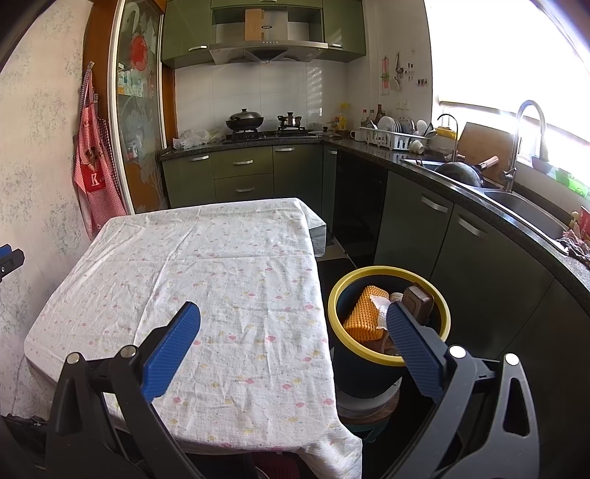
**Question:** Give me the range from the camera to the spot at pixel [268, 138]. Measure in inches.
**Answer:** 63.9 inches

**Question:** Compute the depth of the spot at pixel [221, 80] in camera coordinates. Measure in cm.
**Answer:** 164.4 centimeters

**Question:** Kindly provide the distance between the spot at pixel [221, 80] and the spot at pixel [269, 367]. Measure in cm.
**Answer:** 226.1 centimeters

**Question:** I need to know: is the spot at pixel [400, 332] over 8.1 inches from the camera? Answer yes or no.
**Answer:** No

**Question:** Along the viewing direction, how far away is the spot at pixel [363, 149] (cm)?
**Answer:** 116.3 centimeters

